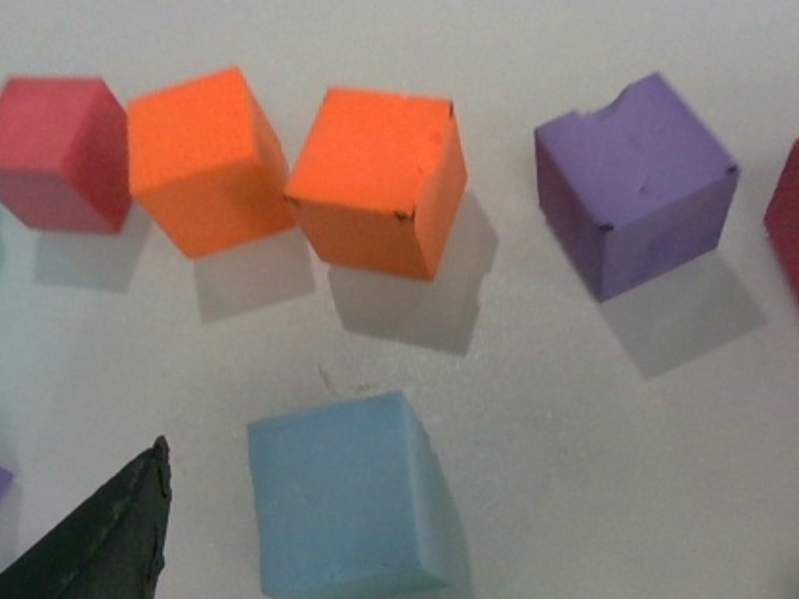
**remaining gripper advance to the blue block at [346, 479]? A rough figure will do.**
Along the tool axis, the blue block at [346, 479] sits beyond the tool tip by 119 millimetres.

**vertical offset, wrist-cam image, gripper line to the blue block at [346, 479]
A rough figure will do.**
The gripper-frame vertical offset from the gripper line to the blue block at [346, 479] comes out to 120 millimetres down.

